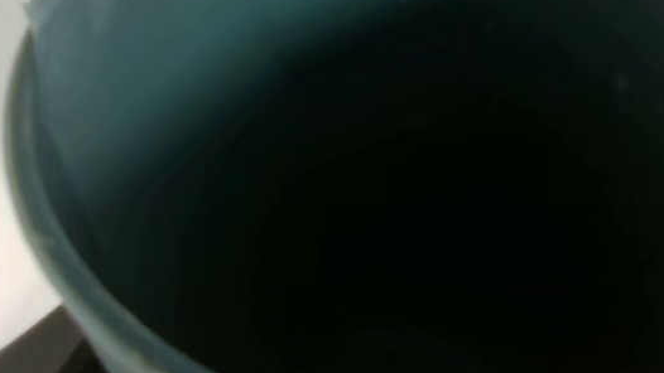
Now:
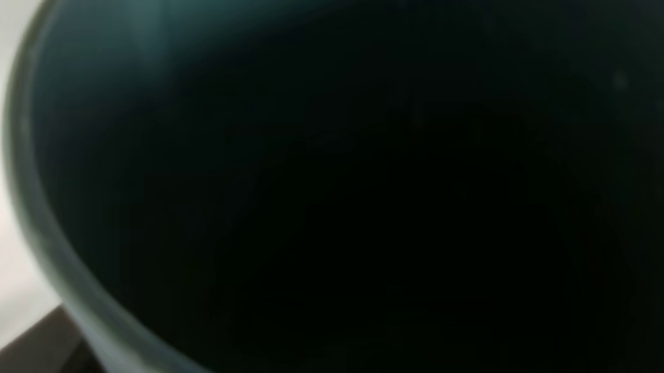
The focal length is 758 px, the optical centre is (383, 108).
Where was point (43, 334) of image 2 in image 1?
on the gripper
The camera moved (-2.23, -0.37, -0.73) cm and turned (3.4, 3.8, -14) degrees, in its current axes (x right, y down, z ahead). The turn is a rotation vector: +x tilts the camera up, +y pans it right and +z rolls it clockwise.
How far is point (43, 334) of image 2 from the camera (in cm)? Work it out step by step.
Match in image 1: it moves with the camera, so can't triangulate
Depth by eye ~ 8.7 cm
